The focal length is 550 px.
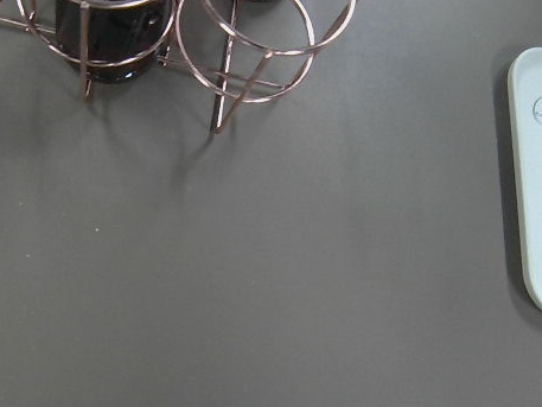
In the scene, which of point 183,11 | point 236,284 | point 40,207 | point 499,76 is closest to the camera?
point 40,207

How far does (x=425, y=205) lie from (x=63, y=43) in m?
0.273

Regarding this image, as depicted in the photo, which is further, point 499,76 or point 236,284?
point 499,76

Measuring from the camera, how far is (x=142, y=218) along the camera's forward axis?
13.66 inches

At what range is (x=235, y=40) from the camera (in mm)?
396

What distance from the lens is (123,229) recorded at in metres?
0.342

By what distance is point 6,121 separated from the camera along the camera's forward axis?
13.10 inches

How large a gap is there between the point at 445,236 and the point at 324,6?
0.196 metres

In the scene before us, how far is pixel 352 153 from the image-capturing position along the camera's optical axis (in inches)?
16.01

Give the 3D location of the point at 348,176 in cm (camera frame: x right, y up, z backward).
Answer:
(5.5, 2.0, -40.1)

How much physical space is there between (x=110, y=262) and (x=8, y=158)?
8.8 cm

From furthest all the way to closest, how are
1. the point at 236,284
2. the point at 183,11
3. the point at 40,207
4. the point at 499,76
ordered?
the point at 499,76
the point at 183,11
the point at 236,284
the point at 40,207

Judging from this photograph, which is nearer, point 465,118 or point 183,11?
point 183,11

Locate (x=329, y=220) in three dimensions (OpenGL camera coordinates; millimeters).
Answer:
(41, -12, -389)

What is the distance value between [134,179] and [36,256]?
2.99 inches

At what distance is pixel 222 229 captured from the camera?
363 mm

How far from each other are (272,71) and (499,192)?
0.202m

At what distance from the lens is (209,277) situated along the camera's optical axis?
35.3 cm

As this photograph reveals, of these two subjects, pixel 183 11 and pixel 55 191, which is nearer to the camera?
pixel 55 191

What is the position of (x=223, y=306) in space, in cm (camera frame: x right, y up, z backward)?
(-3.1, -6.6, -35.2)

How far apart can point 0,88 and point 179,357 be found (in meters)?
0.200

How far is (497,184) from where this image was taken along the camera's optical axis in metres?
0.442

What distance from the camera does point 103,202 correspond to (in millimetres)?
341
